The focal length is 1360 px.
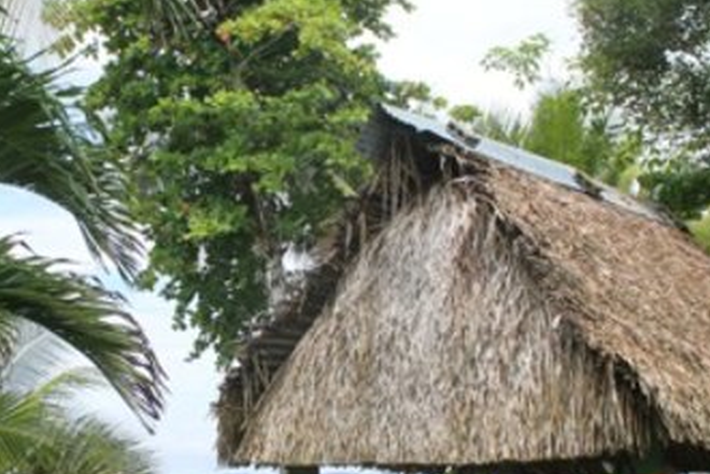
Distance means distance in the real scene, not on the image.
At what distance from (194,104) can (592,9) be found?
18.2ft

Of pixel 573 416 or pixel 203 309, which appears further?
pixel 203 309

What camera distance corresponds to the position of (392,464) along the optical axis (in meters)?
12.0

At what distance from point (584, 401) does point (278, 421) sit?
2862 mm

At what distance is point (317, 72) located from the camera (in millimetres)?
19452

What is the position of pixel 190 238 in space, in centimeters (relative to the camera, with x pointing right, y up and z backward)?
(-234, -1, -1923)

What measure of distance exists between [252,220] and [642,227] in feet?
22.7

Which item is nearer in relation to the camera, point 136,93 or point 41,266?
point 41,266

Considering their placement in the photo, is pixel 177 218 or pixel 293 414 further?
pixel 177 218

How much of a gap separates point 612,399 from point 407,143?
11.0 ft

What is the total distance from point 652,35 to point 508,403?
661 cm

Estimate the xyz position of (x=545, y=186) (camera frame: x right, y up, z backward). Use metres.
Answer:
(1.79, 0.47, -13.24)

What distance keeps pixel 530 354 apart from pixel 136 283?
566 cm

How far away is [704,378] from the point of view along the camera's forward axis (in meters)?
10.8

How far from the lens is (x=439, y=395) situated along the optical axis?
429 inches

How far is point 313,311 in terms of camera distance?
42.0ft

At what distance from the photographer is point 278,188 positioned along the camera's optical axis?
1819cm

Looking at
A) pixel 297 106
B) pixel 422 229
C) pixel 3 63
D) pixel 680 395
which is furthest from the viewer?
pixel 297 106

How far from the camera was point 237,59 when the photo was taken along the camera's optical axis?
19405 millimetres

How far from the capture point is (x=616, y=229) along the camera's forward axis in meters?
13.4

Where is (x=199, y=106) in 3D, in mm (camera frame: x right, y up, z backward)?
(-2119, 1767, -18468)

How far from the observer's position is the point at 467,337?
431 inches

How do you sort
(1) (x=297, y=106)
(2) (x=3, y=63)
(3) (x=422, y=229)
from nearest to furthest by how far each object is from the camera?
(2) (x=3, y=63)
(3) (x=422, y=229)
(1) (x=297, y=106)
